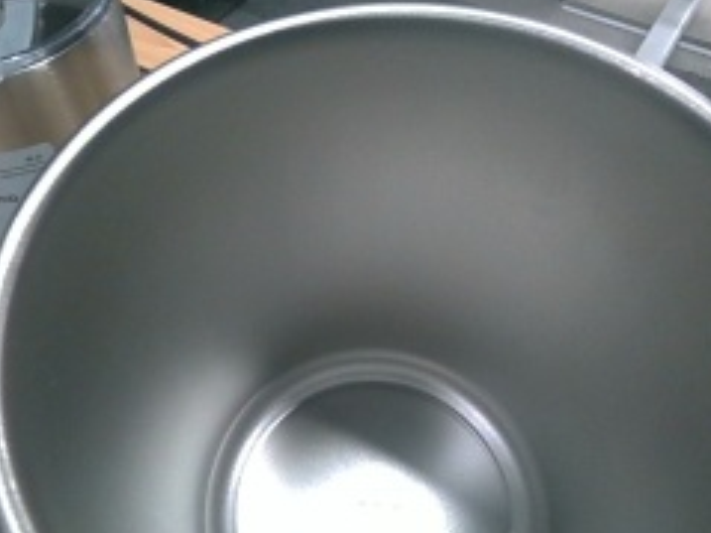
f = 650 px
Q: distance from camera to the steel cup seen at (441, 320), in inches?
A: The estimated depth of the steel cup seen at (441, 320) from the camera is 4.6 inches.
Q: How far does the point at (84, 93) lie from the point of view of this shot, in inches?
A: As far as I can tell, the point at (84, 93) is 8.0 inches from the camera.
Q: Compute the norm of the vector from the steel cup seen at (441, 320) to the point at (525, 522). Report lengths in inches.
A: The distance from the steel cup seen at (441, 320) to the point at (525, 522) is 1.5 inches.
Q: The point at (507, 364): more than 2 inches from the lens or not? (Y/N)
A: Y.
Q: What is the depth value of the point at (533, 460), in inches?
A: The point at (533, 460) sits 4.5 inches from the camera.
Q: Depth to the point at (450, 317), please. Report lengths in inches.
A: The distance between the lens and the point at (450, 317) is 4.6 inches.
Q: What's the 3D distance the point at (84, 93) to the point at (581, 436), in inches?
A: The estimated distance from the point at (581, 436) to the point at (84, 93) is 7.0 inches.
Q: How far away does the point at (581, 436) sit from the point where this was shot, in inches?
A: The distance between the lens and the point at (581, 436) is 4.0 inches.
